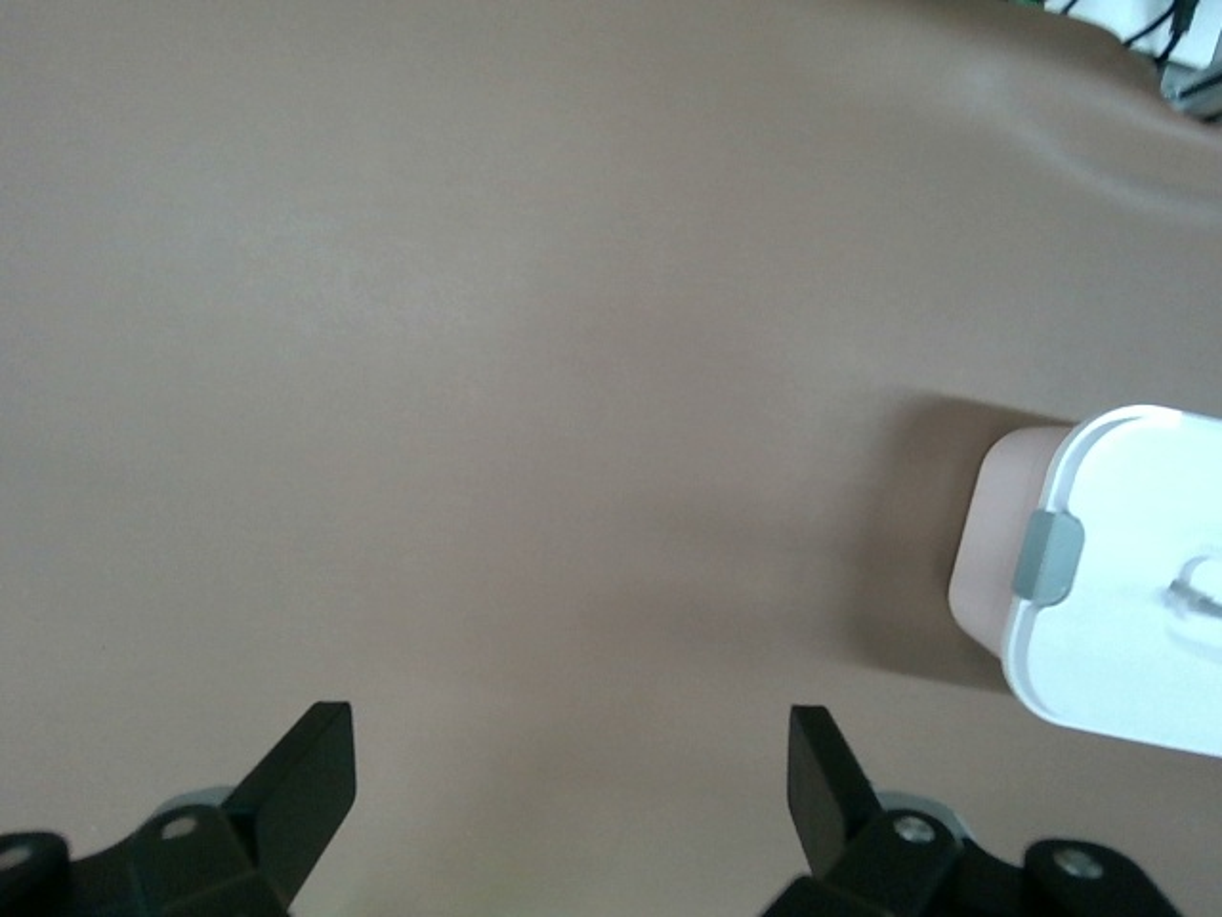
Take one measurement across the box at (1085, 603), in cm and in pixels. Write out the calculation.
Physical size ≈ 22.5 cm
Edges: (1085, 423), (1085, 730)
Size in pixels = 730 - 423 = 307 px
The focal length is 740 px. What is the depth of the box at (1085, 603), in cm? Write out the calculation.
Distance from the camera = focal length × physical size / size in pixels = 740 × 22.5 / 307 = 54.2 cm
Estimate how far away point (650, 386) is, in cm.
63.7
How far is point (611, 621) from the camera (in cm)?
65.6
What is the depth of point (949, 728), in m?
0.692
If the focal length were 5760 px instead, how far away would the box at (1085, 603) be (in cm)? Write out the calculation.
Distance from the camera = focal length × physical size / size in pixels = 5760 × 22.5 / 307 = 422.1 cm
